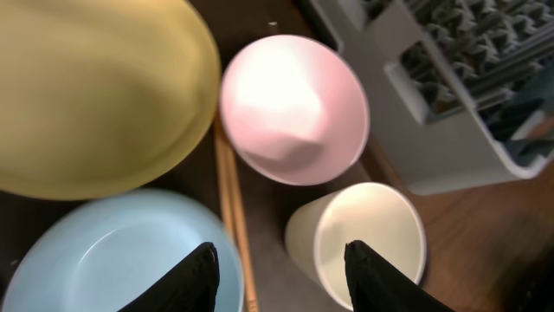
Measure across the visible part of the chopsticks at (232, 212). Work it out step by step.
True span: about 1.8 cm
Edges: (221, 214), (243, 211)
Span in pixels = sqrt((243 - 221)^2 + (214 - 211)^2) = 22 px
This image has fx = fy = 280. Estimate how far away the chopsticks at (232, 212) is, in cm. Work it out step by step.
Depth = focal length * true span / span in pixels = 280 * 1.8 / 22 = 22.9 cm
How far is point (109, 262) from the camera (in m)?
0.192
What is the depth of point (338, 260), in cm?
16.3
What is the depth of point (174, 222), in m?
0.201
